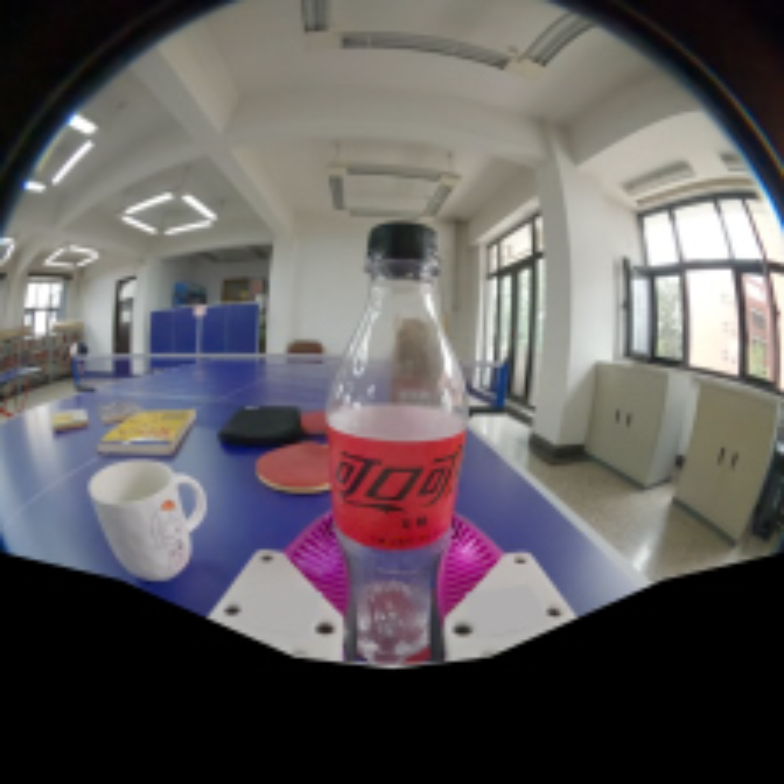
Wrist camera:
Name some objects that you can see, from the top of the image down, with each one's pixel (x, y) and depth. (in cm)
- yellow book: [148, 432]; 44.0 cm
- red table tennis paddle: [302, 467]; 40.9 cm

